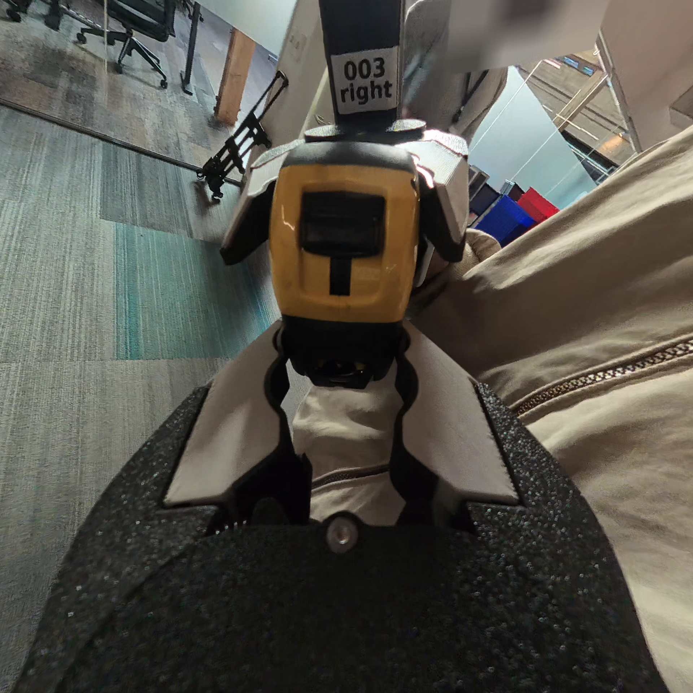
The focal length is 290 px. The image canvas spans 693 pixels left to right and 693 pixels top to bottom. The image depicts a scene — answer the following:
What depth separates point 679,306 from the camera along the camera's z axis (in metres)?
0.143

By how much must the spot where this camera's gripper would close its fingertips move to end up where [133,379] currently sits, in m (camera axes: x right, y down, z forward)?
(-0.867, 0.147, 1.032)

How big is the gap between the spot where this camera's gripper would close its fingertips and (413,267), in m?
0.068

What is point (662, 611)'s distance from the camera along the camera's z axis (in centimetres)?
10.4

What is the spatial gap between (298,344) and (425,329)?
0.638ft

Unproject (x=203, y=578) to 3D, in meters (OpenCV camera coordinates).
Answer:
(-0.023, 0.037, 0.046)

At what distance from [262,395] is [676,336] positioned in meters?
0.188

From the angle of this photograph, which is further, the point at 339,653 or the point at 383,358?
the point at 383,358

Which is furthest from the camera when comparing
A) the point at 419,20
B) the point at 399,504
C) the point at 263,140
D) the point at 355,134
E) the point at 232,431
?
the point at 263,140

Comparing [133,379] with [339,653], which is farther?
[133,379]

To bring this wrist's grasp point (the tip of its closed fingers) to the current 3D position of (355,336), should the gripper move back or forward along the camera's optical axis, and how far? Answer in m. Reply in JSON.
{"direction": "back", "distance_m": 0.055}

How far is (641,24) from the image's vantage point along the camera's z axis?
2740 mm

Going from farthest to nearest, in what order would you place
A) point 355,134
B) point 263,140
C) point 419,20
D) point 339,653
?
point 263,140 → point 419,20 → point 355,134 → point 339,653

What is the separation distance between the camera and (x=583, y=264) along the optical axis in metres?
0.177

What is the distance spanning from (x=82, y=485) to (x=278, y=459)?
1.256 m

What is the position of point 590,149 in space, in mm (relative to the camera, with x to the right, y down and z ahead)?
(3323, -2684, 3957)

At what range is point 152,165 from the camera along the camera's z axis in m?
2.097

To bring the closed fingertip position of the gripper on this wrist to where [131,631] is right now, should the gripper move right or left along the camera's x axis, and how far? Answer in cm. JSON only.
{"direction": "left", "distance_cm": 3.0}

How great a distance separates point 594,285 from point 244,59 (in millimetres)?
3987

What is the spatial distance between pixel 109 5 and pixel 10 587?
3939 millimetres

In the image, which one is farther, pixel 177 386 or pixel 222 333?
pixel 222 333

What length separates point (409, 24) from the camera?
44.74 inches

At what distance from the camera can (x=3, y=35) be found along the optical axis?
6.829ft

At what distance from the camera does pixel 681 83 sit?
131.52 inches

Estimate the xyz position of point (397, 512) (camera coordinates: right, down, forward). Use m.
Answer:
(0.035, 0.113, 0.199)

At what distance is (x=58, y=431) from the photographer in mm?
971

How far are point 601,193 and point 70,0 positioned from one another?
5.393m
